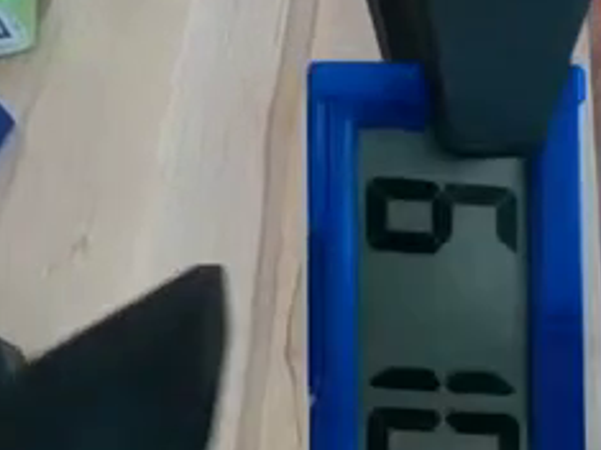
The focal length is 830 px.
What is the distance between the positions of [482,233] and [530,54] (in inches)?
0.84

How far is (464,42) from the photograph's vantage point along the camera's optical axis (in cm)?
9.1

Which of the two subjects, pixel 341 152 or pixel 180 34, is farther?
pixel 180 34

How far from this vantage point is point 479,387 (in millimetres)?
93

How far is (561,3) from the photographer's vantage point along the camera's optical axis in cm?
9.1

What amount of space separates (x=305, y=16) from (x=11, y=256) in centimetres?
11.7

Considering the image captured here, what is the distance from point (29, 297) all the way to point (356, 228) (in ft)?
0.575

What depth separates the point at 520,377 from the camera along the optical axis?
0.303 ft

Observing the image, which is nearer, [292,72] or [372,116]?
[372,116]

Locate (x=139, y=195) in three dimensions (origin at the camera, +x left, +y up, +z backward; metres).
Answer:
(0.047, 0.009, -0.257)

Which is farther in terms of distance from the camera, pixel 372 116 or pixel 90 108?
pixel 90 108

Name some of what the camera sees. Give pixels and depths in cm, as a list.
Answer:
- grey number display [446, 328]: 9.4 cm

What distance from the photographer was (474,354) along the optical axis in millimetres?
93

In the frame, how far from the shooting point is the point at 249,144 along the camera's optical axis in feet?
0.843

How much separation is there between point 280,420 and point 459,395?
0.439 ft

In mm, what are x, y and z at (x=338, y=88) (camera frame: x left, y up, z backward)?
(-5, 16, -95)

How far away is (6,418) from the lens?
70mm

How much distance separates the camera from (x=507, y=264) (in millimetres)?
94
